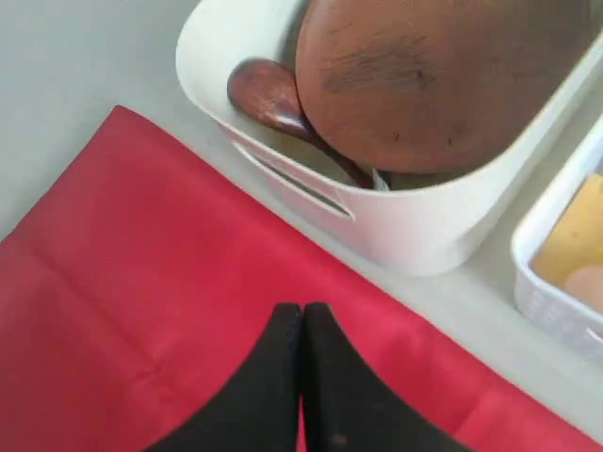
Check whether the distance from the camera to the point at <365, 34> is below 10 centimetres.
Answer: Nope
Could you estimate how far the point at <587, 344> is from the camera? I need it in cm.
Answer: It's roughly 23.4 centimetres from the lens.
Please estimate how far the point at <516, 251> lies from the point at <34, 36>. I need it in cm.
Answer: About 55.1 centimetres.
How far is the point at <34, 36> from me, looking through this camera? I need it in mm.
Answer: I'd estimate 527 millimetres.
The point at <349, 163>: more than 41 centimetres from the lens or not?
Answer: Nope
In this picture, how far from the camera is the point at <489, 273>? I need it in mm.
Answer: Depth: 289 millimetres.
